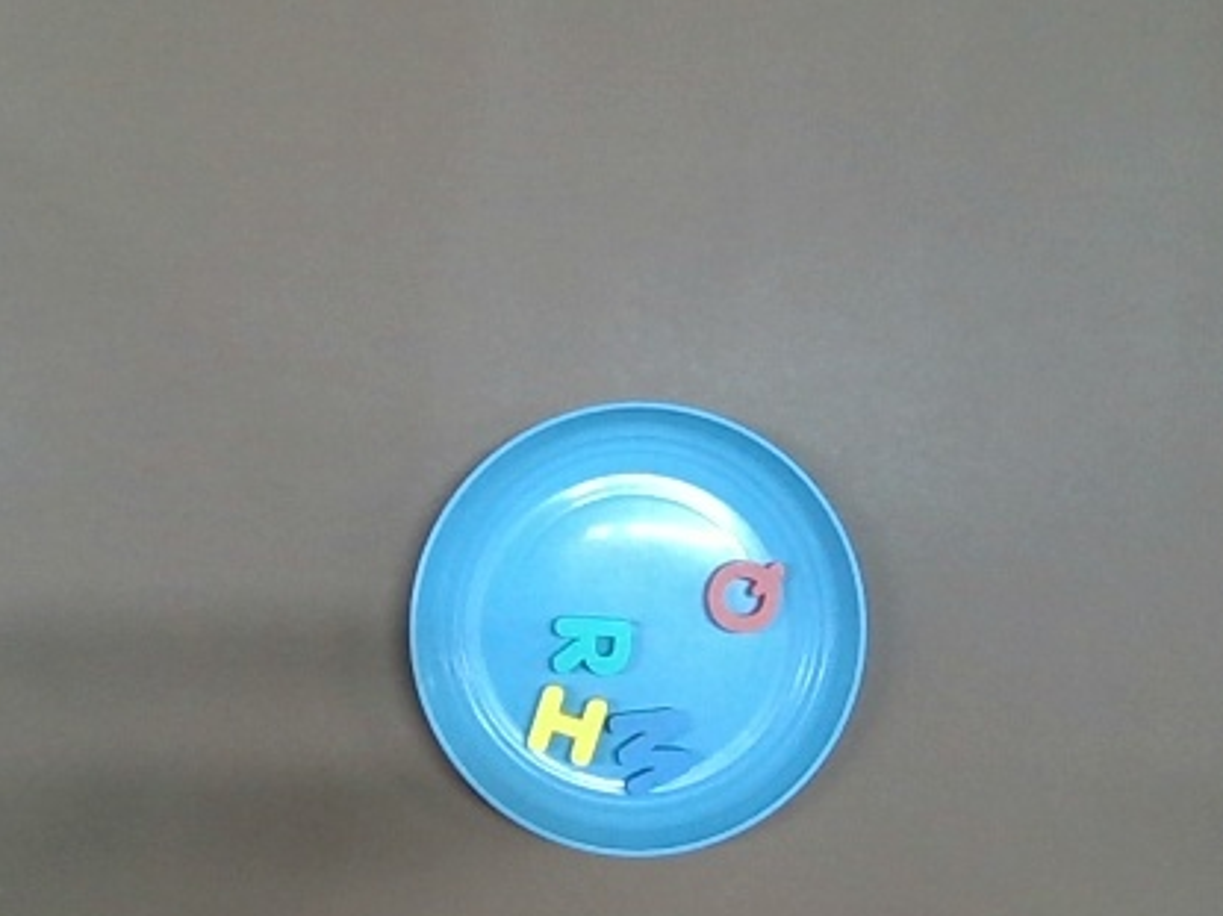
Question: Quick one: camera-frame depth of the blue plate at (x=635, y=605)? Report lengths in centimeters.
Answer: About 51.0 centimeters

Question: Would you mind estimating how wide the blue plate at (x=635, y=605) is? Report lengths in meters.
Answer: About 0.198 meters

